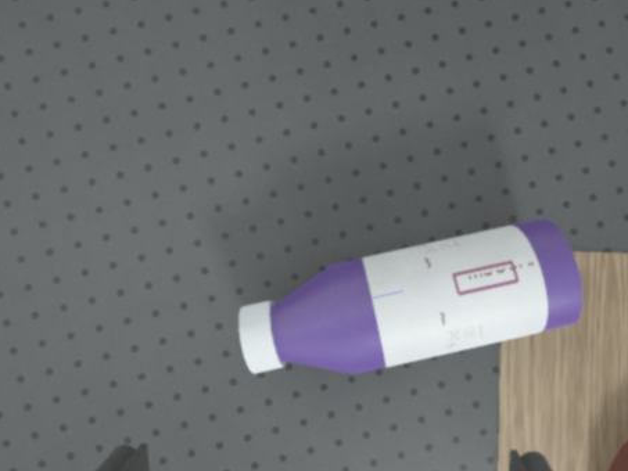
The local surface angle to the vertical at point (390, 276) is 51°.
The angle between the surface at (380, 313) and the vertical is 86°.
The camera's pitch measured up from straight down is 5°.
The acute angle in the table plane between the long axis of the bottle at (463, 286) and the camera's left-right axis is 12°.
